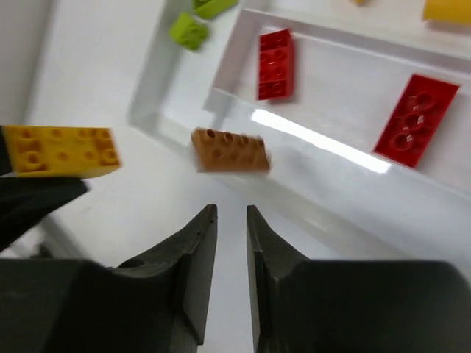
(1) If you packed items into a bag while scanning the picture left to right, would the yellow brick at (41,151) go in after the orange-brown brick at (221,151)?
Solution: no
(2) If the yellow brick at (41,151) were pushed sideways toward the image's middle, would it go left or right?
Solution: right
